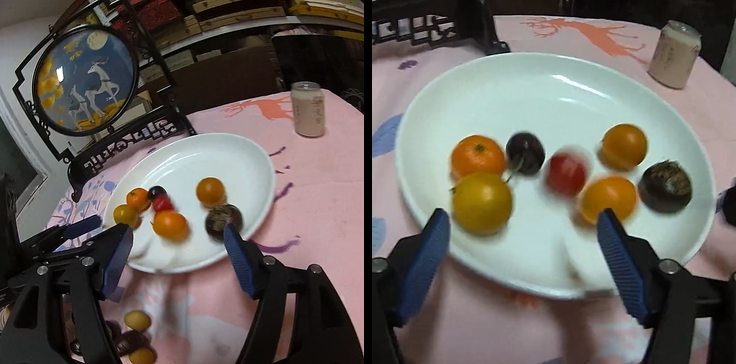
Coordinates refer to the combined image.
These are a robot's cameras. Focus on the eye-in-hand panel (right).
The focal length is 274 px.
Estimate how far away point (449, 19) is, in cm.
34.2
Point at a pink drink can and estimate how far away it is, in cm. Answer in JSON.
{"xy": [675, 55], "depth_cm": 32.5}
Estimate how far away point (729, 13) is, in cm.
102.2
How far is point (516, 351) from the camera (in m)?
0.118
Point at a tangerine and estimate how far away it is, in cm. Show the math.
Location: (478, 155)
Opposite edges: (450, 160), (504, 152)
Size in the image = sqrt((504 - 450)^2 + (160 - 152)^2) = 55 px
Physical size: about 3.6 cm
Depth = focal length * physical size / size in the image = 274 * 3.6 / 55 = 17.9 cm
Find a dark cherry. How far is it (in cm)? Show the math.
Location: (524, 153)
Opposite edges: (523, 131), (528, 176)
Size in the image = sqrt((528 - 523)^2 + (176 - 131)^2) = 45 px
Physical size: about 3.3 cm
Depth = focal length * physical size / size in the image = 274 * 3.3 / 45 = 20.1 cm
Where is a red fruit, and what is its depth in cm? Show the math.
Location: (567, 173)
Opposite edges: (558, 195), (574, 153)
Size in the image = sqrt((574 - 558)^2 + (195 - 153)^2) = 45 px
Physical size: about 3.0 cm
Depth = focal length * physical size / size in the image = 274 * 3.0 / 45 = 18.3 cm
